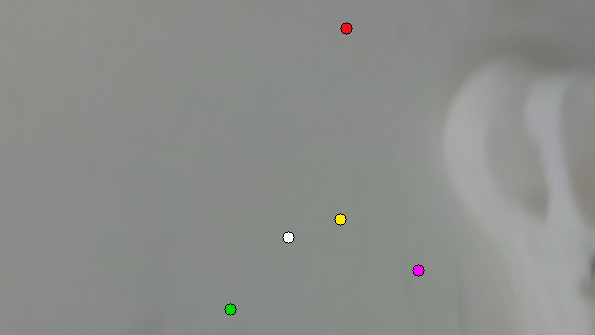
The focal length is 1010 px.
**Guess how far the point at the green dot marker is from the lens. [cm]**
29.5 centimeters

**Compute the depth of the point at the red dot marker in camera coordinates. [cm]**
32.0 centimeters

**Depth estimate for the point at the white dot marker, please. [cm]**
30.2 centimeters

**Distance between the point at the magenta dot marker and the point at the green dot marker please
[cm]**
5.9 centimeters

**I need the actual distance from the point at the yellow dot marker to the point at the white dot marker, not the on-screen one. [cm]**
1.7 centimeters

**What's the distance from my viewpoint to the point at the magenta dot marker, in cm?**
30.8 centimeters

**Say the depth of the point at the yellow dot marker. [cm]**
30.6 centimeters

